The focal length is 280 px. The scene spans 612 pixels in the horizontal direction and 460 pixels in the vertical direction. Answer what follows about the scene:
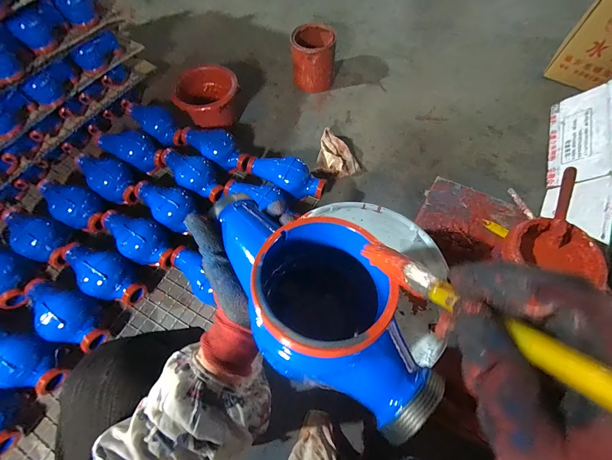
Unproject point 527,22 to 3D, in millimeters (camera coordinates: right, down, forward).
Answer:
(932, -873, 1176)

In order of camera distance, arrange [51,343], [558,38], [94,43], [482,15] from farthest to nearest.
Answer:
[482,15] → [558,38] → [94,43] → [51,343]

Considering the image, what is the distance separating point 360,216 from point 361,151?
20.81 inches

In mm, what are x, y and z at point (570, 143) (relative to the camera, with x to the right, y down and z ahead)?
(813, -268, 872)

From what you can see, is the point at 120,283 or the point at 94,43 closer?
the point at 120,283

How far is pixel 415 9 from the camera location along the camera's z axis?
128.9 cm

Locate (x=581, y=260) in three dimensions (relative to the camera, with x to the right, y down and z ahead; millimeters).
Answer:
(476, 52, 494)

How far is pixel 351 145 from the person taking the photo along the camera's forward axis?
3.165 ft

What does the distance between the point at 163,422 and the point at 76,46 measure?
120.5 centimetres

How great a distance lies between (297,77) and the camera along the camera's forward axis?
1.075 metres

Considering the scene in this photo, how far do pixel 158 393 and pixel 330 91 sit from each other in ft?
3.740

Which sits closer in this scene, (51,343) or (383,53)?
(51,343)

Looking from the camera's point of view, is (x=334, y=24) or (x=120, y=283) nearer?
(x=120, y=283)

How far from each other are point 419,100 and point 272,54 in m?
0.646

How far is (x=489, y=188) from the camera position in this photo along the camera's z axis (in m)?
0.883

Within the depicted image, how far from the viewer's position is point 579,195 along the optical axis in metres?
0.769

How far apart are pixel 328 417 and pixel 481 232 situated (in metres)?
0.535

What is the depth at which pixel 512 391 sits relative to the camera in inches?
4.58

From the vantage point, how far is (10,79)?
32.64 inches

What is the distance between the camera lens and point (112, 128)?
3.786 feet

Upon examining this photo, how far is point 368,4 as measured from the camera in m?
1.335

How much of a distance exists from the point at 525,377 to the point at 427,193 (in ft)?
2.069

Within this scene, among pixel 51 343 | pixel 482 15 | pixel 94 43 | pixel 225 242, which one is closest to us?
pixel 225 242
